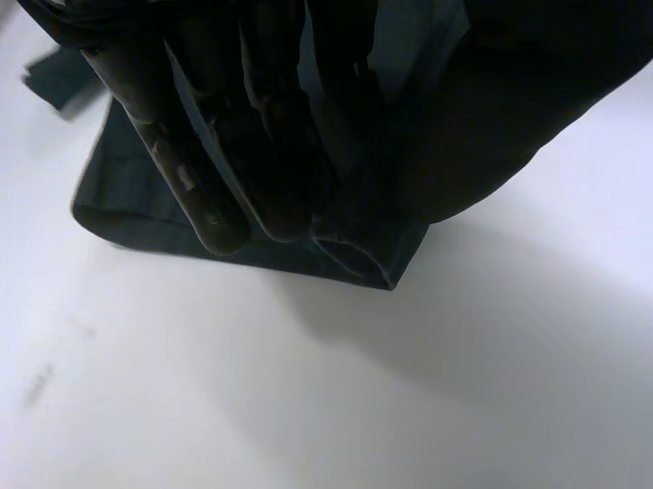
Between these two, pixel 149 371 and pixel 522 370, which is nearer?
pixel 522 370

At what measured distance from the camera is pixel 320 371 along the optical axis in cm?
20.5

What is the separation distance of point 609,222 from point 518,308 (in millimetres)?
61

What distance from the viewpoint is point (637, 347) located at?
0.170 meters

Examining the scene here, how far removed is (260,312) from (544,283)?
5.71 inches

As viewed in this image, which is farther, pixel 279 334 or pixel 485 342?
pixel 279 334

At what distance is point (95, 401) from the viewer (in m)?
0.230

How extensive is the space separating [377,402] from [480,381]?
4.8 cm

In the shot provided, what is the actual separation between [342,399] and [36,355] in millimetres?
210

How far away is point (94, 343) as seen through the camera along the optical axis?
0.249m

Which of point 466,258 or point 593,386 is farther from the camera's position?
point 466,258

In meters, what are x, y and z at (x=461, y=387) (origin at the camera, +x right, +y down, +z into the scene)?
(0.061, 0.064, 0.182)

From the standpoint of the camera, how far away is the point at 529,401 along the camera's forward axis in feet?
0.567

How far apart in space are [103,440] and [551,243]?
25.8cm

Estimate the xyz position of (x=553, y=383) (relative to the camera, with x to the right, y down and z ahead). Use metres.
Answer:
(0.098, 0.059, 0.173)

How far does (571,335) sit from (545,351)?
0.045ft

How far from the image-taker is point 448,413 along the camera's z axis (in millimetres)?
177

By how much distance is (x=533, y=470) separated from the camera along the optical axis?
0.163 metres

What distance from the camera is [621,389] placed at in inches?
6.53

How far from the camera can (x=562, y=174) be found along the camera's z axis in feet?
0.679

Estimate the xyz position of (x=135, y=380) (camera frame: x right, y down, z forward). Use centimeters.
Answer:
(-11.0, 7.6, 22.8)
